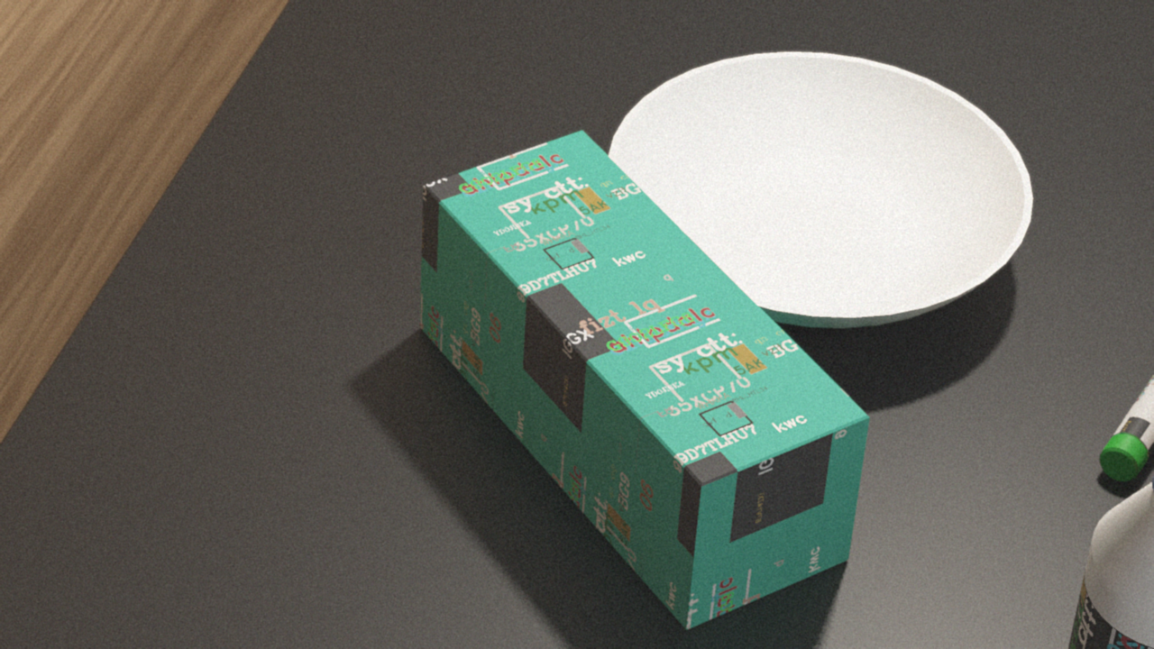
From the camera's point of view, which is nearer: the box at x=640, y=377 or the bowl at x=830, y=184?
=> The box
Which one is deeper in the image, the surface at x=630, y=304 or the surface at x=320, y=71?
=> The surface at x=320, y=71
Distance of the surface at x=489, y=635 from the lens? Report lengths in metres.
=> Approx. 1.14 metres
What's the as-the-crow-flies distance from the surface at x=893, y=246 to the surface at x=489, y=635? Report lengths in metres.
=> Approx. 0.27 metres
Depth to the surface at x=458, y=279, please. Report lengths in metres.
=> Approx. 1.22 metres
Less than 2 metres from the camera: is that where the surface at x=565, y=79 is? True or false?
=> True
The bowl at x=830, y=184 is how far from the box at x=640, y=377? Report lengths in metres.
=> Approx. 0.23 metres
